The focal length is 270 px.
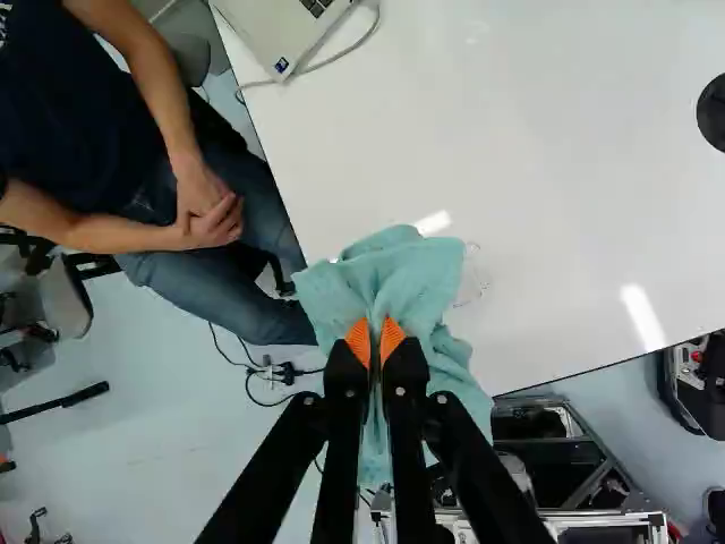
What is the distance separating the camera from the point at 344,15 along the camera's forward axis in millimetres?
364

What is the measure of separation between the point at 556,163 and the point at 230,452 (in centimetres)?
183.0

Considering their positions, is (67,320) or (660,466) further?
(660,466)

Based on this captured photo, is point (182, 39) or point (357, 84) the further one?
point (182, 39)

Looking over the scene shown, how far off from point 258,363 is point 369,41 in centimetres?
137.4

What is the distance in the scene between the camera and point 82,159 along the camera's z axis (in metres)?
0.501

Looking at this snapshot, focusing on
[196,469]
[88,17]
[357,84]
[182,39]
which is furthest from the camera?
[196,469]

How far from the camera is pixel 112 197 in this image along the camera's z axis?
0.584m

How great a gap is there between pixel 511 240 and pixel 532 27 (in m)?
0.244

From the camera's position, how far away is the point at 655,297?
0.271 metres

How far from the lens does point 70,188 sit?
52.4cm

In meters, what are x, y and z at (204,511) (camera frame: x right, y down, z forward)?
(-0.963, 1.309, 1.513)

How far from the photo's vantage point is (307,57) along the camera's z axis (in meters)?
0.382

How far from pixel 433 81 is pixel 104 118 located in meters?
0.619

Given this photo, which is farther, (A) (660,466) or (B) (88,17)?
(A) (660,466)

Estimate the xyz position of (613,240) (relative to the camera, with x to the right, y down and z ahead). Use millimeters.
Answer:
(253, -44, 282)

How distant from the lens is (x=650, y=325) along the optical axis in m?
0.273

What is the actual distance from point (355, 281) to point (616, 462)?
79.8 centimetres

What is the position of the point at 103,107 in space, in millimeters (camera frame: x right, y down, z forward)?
(-514, -334, 498)

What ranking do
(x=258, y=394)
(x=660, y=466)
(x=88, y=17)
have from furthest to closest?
(x=258, y=394)
(x=660, y=466)
(x=88, y=17)

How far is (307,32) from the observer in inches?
14.57

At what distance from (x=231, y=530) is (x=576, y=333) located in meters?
0.340

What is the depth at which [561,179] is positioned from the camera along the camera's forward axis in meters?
0.295
